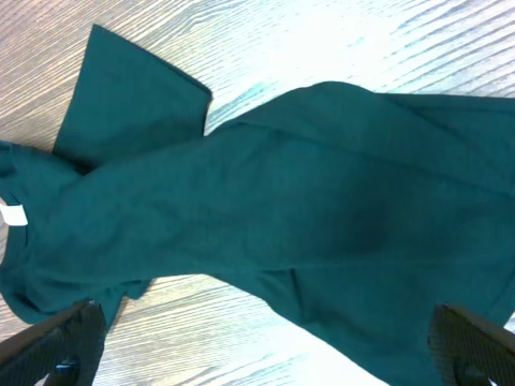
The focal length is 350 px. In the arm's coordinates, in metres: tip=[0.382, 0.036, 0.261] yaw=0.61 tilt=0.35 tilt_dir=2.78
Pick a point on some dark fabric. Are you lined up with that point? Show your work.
Dark fabric: pixel (356, 202)
Spot straight below the gripper: (320, 190)
Offset right in the picture: about 0.036 m
Offset up in the picture: about -0.011 m
Picture right, in the arm's axes = (cos(yaw), sin(yaw)) = (cos(0.61), sin(0.61)) = (0.820, 0.573)
Picture up, in the arm's axes = (-sin(yaw), cos(yaw)) = (-0.573, 0.820)
Move = offset right * picture right + offset up * picture up = 0.036 * (0.820, 0.573) + (-0.011) * (-0.573, 0.820) = (0.036, 0.012) m
Target = tip + move = (0.382, 0.036) + (0.036, 0.012) = (0.418, 0.048) m
Distance to move = sqrt(0.036^2 + 0.012^2) = 0.038 m
Lined up (within 0.02 m)? 0.038 >= 0.02, so no
